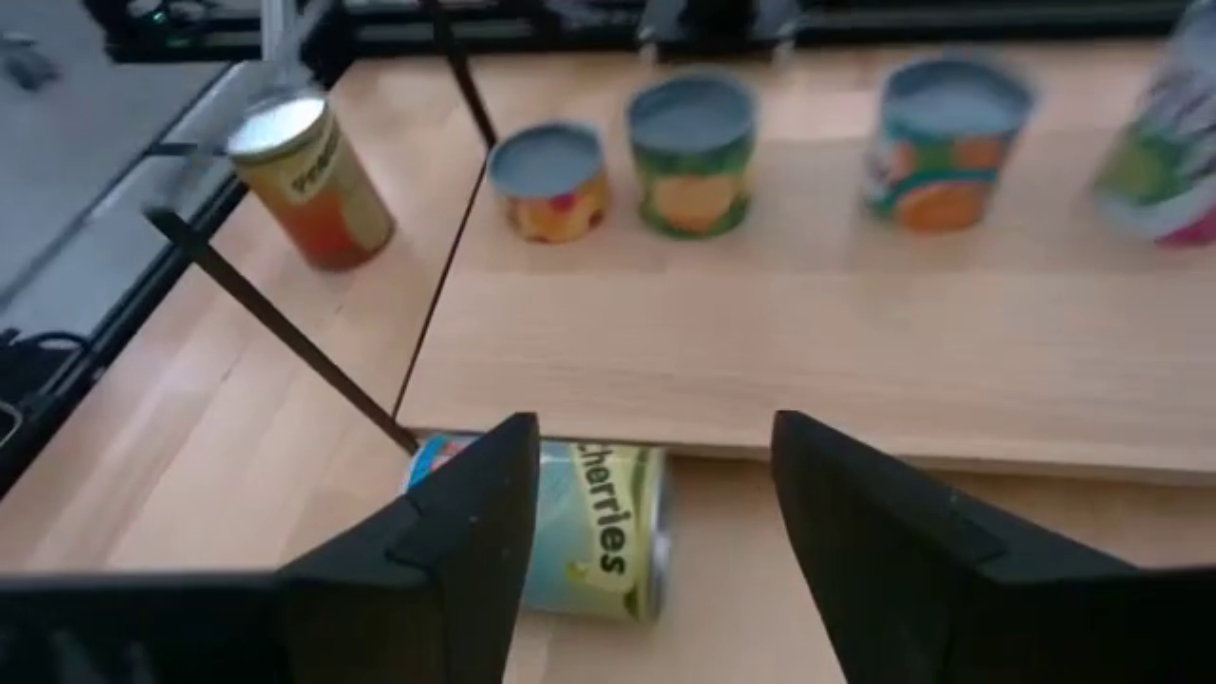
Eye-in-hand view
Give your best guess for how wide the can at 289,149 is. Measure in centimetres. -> 5.8 cm.
